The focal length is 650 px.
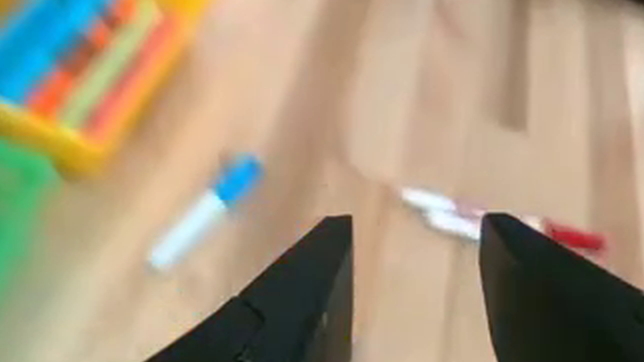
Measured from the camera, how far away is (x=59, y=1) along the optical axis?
0.391 metres

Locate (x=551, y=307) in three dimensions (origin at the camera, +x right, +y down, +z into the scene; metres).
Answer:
(0.027, 0.015, 0.077)

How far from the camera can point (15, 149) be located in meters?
0.295

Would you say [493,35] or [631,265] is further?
[493,35]

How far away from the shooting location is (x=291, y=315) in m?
0.072

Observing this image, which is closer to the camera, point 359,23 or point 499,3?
point 359,23

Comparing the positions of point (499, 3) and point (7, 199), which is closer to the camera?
point (7, 199)

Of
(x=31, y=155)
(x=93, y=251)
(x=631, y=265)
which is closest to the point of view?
(x=31, y=155)

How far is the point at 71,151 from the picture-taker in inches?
12.60

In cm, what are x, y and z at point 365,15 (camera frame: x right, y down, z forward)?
(3.3, -12.7, 48.5)

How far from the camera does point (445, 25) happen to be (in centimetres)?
50.0

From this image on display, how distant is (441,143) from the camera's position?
1.422 feet

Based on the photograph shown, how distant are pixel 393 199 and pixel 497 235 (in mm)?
304

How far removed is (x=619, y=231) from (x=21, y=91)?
0.376 m

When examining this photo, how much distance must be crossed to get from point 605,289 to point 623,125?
46.1 cm

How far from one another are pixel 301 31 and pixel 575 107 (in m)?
0.218

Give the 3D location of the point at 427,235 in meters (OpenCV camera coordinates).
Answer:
(0.064, 0.032, 0.391)

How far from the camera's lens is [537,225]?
40.9 cm

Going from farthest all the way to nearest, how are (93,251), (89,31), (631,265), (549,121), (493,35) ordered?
(493,35) → (549,121) → (631,265) → (89,31) → (93,251)

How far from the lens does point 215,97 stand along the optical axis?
1.342 feet

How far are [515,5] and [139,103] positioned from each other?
1.115ft

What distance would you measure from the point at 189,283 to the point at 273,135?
0.357 feet

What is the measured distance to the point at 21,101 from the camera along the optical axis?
1.128 feet
